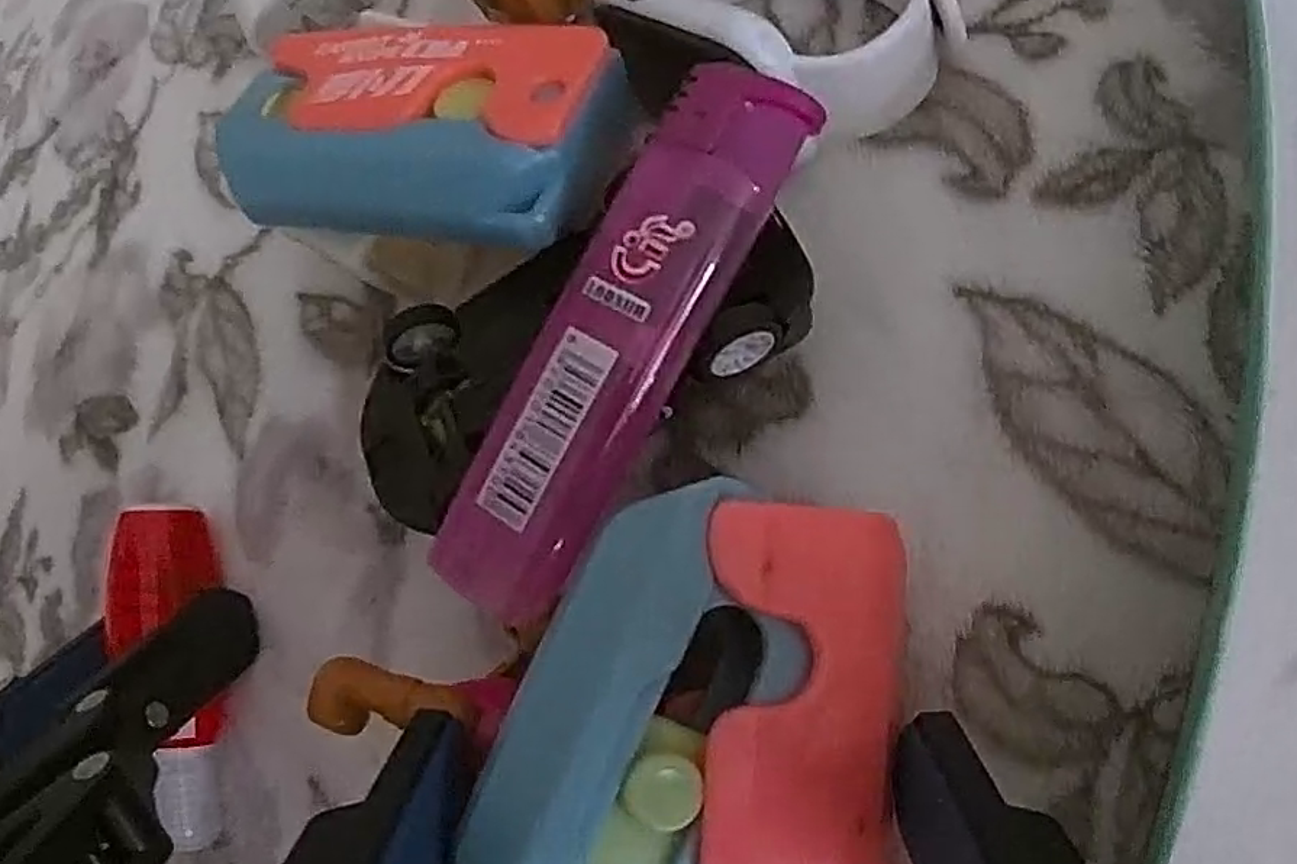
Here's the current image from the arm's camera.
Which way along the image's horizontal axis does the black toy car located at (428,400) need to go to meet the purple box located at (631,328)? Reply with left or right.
right
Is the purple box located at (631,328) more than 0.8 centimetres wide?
yes
